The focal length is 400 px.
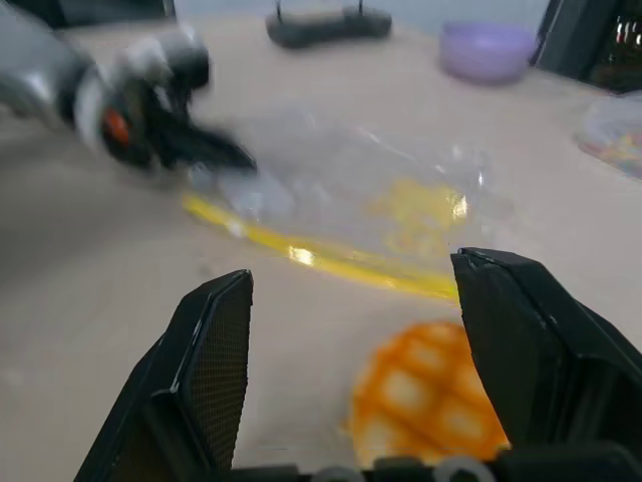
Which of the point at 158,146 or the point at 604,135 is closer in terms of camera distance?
the point at 158,146

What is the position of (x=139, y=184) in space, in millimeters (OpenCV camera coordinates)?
(-129, -41, 287)

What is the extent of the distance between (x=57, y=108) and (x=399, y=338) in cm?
27.9

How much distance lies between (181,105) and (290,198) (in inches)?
4.36

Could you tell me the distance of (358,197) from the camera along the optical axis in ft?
0.986

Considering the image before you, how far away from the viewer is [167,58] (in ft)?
0.914

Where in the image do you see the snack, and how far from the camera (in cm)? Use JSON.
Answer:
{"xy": [427, 416], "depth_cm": 15.2}

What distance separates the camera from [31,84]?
0.876 feet

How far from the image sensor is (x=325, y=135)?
36.0 centimetres

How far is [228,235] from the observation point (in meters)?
0.260

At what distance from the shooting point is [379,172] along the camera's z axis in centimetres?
32.5

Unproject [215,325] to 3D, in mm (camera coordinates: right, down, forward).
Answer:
(-19, 16, 74)

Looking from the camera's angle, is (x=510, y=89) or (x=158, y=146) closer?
(x=158, y=146)

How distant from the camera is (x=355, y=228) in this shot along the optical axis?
0.904 feet

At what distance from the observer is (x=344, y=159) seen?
1.097 ft

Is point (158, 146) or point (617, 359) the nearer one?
point (617, 359)

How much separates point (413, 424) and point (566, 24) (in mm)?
920

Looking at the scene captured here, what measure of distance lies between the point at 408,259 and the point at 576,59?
0.838 m
